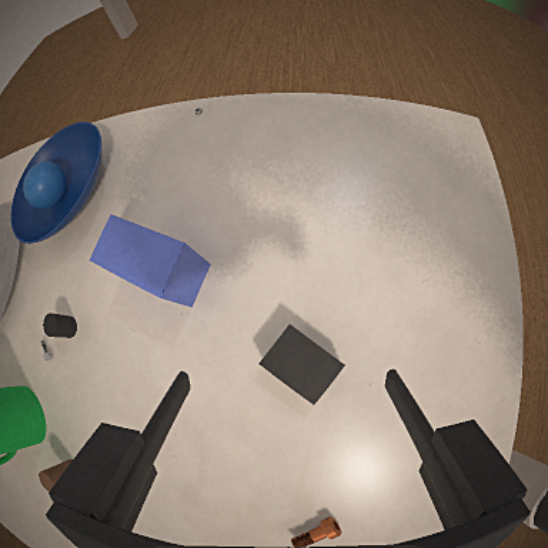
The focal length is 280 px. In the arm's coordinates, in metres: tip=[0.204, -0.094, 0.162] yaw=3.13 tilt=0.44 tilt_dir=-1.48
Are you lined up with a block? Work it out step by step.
Block: pixel (301, 364)
Where the gripper would land: (293, 361)
Error right in the image ~ 0.007 m
Error up in the image ~ -0.003 m
Image right, in the arm's axes = (cos(yaw), sin(yaw)) = (cos(3.13), sin(3.13)) = (-1.000, 0.012)
Image up, in the arm's axes = (-sin(yaw), cos(yaw)) = (-0.012, -1.000)
Move = error right * image right + error up * image up = 0.007 * (-1.000, 0.012) + (-0.003) * (-0.012, -1.000) = (-0.007, 0.003) m
New position = tip + move = (0.204, -0.094) + (-0.007, 0.003) = (0.197, -0.091) m
Length of the move = sqrt((-0.007)**2 + 0.003**2) = 0.008 m
Lined up (within 0.02 m)? 0.008 < 0.02, so yes
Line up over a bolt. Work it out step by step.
Bolt: pixel (318, 533)
Where the gripper would land: (293, 361)
Error right in the image ~ 0.026 m
Error up in the image ~ -0.185 m
Image right, in the arm's axes = (cos(yaw), sin(yaw)) = (cos(3.13), sin(3.13)) = (-1.000, 0.012)
Image up, in the arm's axes = (-sin(yaw), cos(yaw)) = (-0.012, -1.000)
Move = error right * image right + error up * image up = 0.026 * (-1.000, 0.012) + (-0.185) * (-0.012, -1.000) = (-0.024, 0.185) m
New position = tip + move = (0.204, -0.094) + (-0.024, 0.185) = (0.180, 0.091) m
Length of the move = sqrt((-0.024)**2 + 0.185**2) = 0.187 m
Lined up before moving (within 0.02 m)? 0.187 >= 0.02, so no
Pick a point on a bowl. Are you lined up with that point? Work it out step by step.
Bowl: pixel (77, 167)
Where the gripper would land: (293, 361)
Error right in the image ~ -0.313 m
Error up in the image ~ 0.245 m
Image right, in the arm's axes = (cos(yaw), sin(yaw)) = (cos(3.13), sin(3.13)) = (-1.000, 0.012)
Image up, in the arm's axes = (-sin(yaw), cos(yaw)) = (-0.012, -1.000)
Move = error right * image right + error up * image up = -0.313 * (-1.000, 0.012) + 0.245 * (-0.012, -1.000) = (0.310, -0.249) m
New position = tip + move = (0.204, -0.094) + (0.310, -0.249) = (0.514, -0.343) m
Length of the move = sqrt(0.310**2 + (-0.249)**2) = 0.398 m
Lined up (within 0.02 m)? 0.398 >= 0.02, so no
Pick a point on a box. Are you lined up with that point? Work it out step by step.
Box: pixel (150, 260)
Where the gripper would land: (293, 361)
Error right in the image ~ -0.111 m
Error up in the image ~ 0.078 m
Image right, in the arm's axes = (cos(yaw), sin(yaw)) = (cos(3.13), sin(3.13)) = (-1.000, 0.012)
Image up, in the arm's axes = (-sin(yaw), cos(yaw)) = (-0.012, -1.000)
Move = error right * image right + error up * image up = -0.111 * (-1.000, 0.012) + 0.078 * (-0.012, -1.000) = (0.110, -0.079) m
New position = tip + move = (0.204, -0.094) + (0.110, -0.079) = (0.314, -0.173) m
Length of the move = sqrt(0.110**2 + (-0.079)**2) = 0.135 m
Lined up (within 0.02 m)? 0.135 >= 0.02, so no
